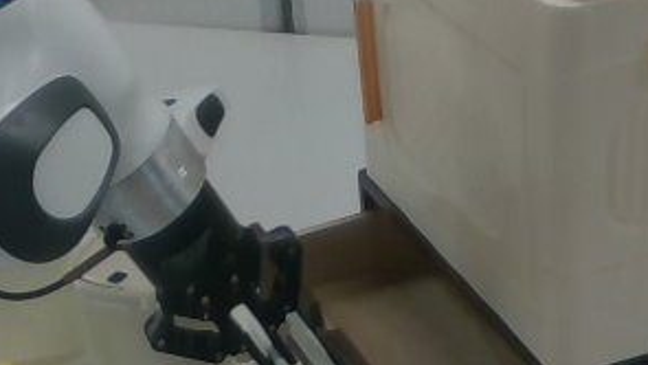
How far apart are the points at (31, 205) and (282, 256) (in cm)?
24.8
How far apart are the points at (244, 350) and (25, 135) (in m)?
0.29
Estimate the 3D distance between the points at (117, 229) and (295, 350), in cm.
19.5
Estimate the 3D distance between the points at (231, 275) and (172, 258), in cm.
5.8
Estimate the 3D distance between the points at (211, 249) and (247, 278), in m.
0.06
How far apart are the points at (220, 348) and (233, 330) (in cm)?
1.9
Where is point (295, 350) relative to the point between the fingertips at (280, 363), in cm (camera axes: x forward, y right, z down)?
-1.2, 1.1, -1.0
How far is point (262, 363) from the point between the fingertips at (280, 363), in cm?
2.4
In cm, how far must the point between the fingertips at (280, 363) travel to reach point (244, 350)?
4.3
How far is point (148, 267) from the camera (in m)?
0.90
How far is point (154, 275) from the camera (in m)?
0.90
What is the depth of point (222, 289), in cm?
93.8
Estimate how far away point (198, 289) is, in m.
0.93
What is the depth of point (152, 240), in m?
0.88
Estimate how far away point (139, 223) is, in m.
0.85
